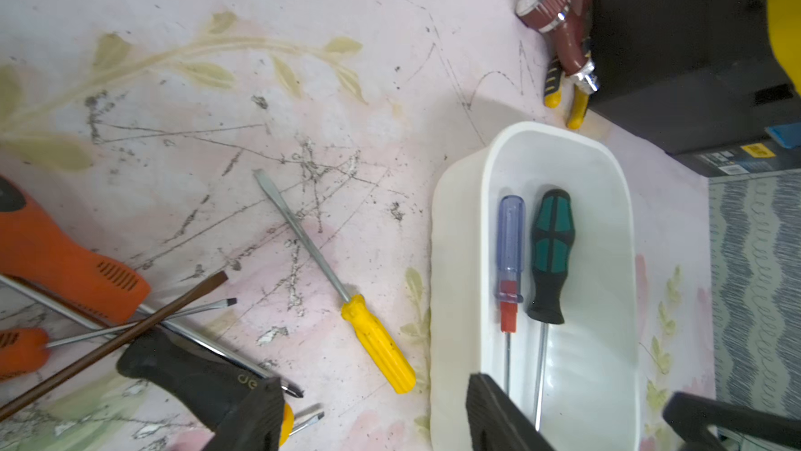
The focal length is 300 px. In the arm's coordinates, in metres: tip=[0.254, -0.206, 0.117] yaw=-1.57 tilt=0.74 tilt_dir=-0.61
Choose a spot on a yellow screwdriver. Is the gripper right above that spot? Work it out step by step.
Yellow screwdriver: at (376, 343)
Going straight down, the gripper lands at: (298, 327)
Gap right in the picture ≈ 0.046 m
Gap up in the picture ≈ -0.010 m
Picture right, in the arm's axes = (cos(yaw), sin(yaw)) = (cos(-1.57), sin(-1.57)) = (0.001, -1.000)
Picture up, in the arm's axes = (-sin(yaw), cos(yaw)) = (1.000, 0.001)
Move = gap right * picture right + gap up * picture up = 0.046 * (0.001, -1.000) + (-0.010) * (1.000, 0.001) = (-0.010, -0.046) m
Target = tip + move = (0.254, -0.206) + (-0.010, -0.046) = (0.244, -0.252) m
Distance to move = sqrt((-0.010)^2 + (-0.046)^2) = 0.047 m
Lined up (within 0.02 m)? 0.047 >= 0.02, so no
